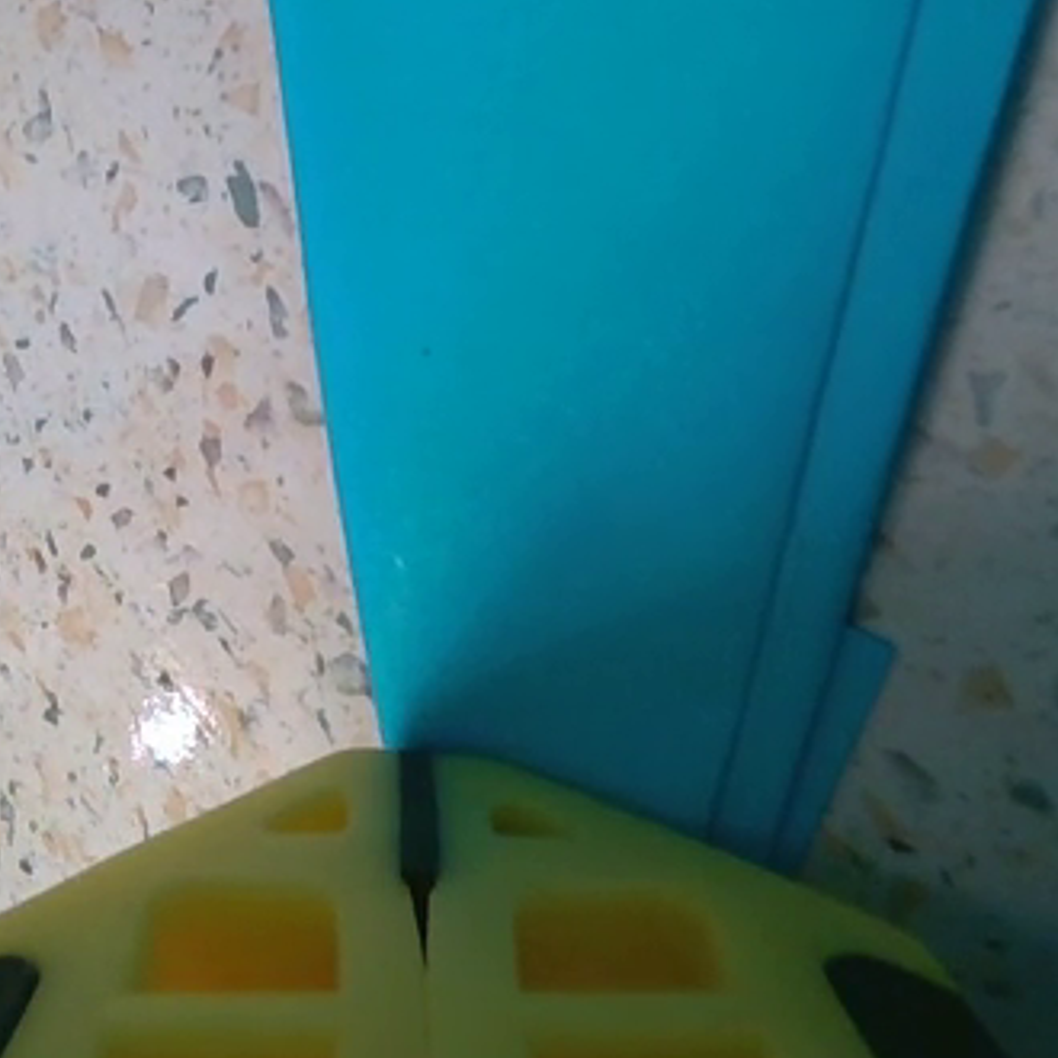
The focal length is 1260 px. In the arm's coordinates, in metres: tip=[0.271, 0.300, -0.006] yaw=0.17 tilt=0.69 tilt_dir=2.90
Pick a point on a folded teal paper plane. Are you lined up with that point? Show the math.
Folded teal paper plane: at (636, 152)
Spot straight below the gripper: (445, 813)
Gap right in the picture ≈ 0.017 m
Gap up in the picture ≈ 0.050 m
Picture right, in the arm's axes = (cos(yaw), sin(yaw)) = (cos(0.17), sin(0.17)) = (0.986, 0.169)
Picture up, in the arm's axes = (-sin(yaw), cos(yaw)) = (-0.169, 0.986)
Move = gap right × picture right + gap up × picture up = 0.017 × (0.986, 0.169) + 0.050 × (-0.169, 0.986) = (0.008, 0.052) m
Goal = tip + move = (0.271, 0.300) + (0.008, 0.052) = (0.279, 0.352) m
Distance to move = √(0.008² + 0.052²) = 0.053 m
Lined up (within 0.02 m)? 0.053 ≥ 0.02, so no
